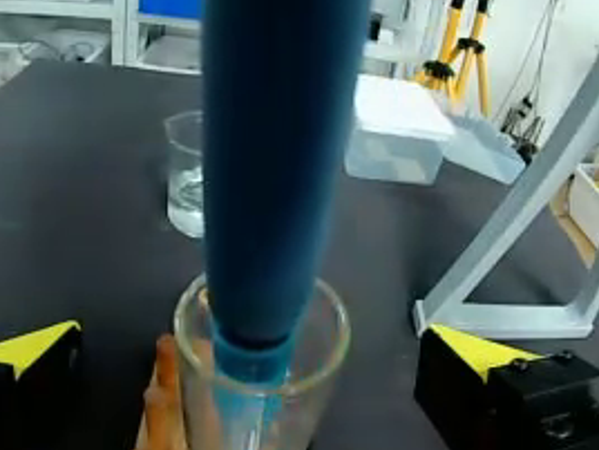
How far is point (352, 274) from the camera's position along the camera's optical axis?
371 mm

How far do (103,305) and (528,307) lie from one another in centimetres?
32.1

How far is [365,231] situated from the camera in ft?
1.365

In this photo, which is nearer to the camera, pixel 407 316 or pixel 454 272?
pixel 454 272

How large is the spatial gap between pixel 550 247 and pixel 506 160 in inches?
4.47

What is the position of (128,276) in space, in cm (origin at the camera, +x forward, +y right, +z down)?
(32.4, -12.2, 3.9)

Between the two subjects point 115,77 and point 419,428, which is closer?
point 419,428

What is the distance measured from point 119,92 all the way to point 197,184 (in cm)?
29.2

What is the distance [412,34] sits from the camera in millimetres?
1899

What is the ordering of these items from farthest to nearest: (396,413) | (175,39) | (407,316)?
(175,39) → (407,316) → (396,413)

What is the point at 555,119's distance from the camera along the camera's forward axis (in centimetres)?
249.9

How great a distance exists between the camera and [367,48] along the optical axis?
1.692 m

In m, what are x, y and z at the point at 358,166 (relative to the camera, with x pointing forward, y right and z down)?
(0.476, 0.061, -0.058)

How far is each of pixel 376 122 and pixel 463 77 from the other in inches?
62.30

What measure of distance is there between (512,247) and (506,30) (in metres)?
2.176

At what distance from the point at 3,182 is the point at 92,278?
15.3 cm

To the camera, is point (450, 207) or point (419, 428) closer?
point (419, 428)

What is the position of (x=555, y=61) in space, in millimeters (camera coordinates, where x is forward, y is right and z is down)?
(2271, 1472, -864)

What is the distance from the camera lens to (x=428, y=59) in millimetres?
1706

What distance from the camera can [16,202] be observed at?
1.160ft

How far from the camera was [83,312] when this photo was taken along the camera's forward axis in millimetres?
290

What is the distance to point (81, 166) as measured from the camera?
41.3cm

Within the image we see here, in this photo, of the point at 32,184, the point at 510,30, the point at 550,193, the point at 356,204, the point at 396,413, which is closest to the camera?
the point at 550,193
